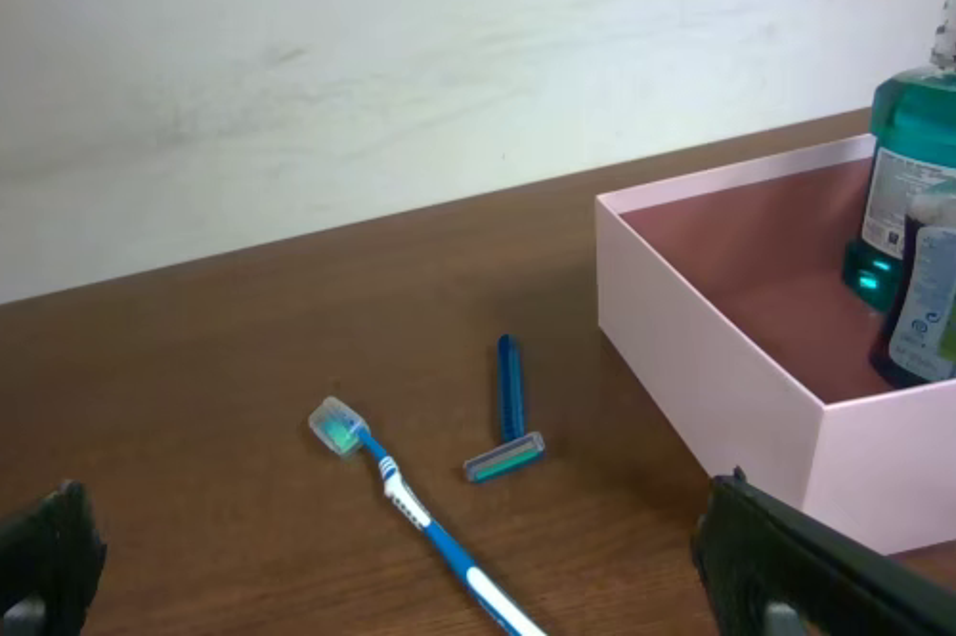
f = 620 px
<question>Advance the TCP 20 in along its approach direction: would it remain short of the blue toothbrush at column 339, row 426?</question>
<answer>Nope.</answer>
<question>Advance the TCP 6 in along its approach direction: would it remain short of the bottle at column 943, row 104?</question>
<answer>Yep.</answer>
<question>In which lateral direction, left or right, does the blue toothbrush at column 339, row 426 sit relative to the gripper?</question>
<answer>Left, as far as I can tell.</answer>
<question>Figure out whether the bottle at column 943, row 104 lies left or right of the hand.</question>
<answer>Right for the bottle at column 943, row 104.</answer>
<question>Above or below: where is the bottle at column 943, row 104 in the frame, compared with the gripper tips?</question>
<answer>In the frame, the bottle at column 943, row 104 is above the gripper tips.</answer>
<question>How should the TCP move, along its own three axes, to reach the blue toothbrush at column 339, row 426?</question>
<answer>It's 1.4 in to the left, 6.0 in down and 8.4 in forward in the gripper's frame.</answer>
